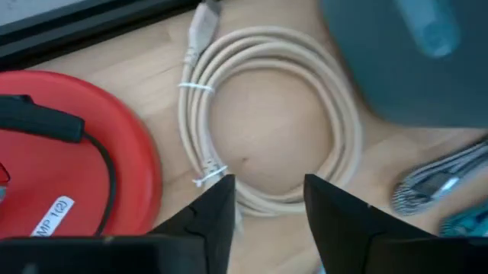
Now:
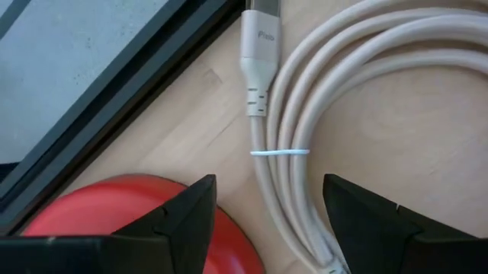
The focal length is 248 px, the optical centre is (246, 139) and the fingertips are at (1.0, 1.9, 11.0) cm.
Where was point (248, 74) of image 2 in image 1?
[192, 38]
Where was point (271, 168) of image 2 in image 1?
[188, 97]
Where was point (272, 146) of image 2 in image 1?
[194, 83]
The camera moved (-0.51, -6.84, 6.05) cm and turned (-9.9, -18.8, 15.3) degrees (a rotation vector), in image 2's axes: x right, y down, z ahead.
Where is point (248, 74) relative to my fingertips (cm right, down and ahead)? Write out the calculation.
In image 1: (192, 38)
Lens distortion: small
With the camera's turn undone = (192, 38) rotated by (9.9, 18.8, -15.3) degrees = (241, -3)
Disparity in y = -3 - 74 = -77 px
Pixels from centre = -3 - 139 = -142 px
Depth = (focal length * move down - pixels from centre * move ahead) / disparity = (248 * (-6.84) - (-142) * 6.05) / (-77) = (-1696.32 - (-859.1)) / (-77) = -837.22 / (-77) = 10.9 cm
Right of the camera = (x - centre x) * depth / focal length = (248 - 246) * 10.9 / 248 = 0.1 cm
Down from the camera = (y - centre y) * depth / focal length = (74 - 139) * 10.9 / 248 = -2.9 cm
Offset = (right, down, depth) - fingertips = (0.1, -2.9, 10.9) - (1.0, 1.9, 11.0) = (-0.9, -4.8, -0.1) cm
Between the fingers? no
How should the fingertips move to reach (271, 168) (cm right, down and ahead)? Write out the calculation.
In image 1: (188, 97)
Lens distortion: small
With the camera's turn undone = (188, 97) rotated by (9.9, 18.8, -15.3) degrees = (254, 60)
Disparity in y = 60 - 168 = -108 px
Pixels from centre = 60 - 139 = -79 px
Depth = (focal length * move down - pixels from centre * move ahead) / disparity = (248 * (-6.84) - (-79) * 6.05) / (-108) = (-1696.32 - (-477.95)) / (-108) = -1218.37 / (-108) = 11.3 cm
Right of the camera = (x - centre x) * depth / focal length = (271 - 246) * 11.3 / 248 = 1.1 cm
Down from the camera = (y - centre y) * depth / focal length = (168 - 139) * 11.3 / 248 = 1.3 cm
Offset = (right, down, depth) - fingertips = (1.1, 1.3, 11.3) - (1.0, 1.9, 11.0) = (0.1, -0.6, 0.3) cm
Between the fingers? maybe
